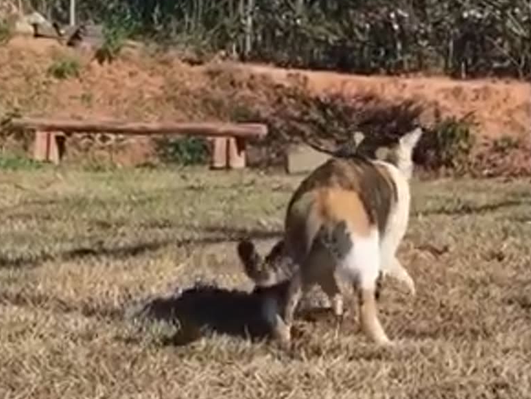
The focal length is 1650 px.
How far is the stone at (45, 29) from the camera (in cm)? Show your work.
Opposite edges: (33, 30), (60, 31)
Actual span ≈ 36.1 cm
Span in pixels = √((60 - 33)² + (31 - 30)²) = 27 px
Depth = focal length × actual span / span in pixels = 1650 × 36.1 / 27 = 2206.1 cm
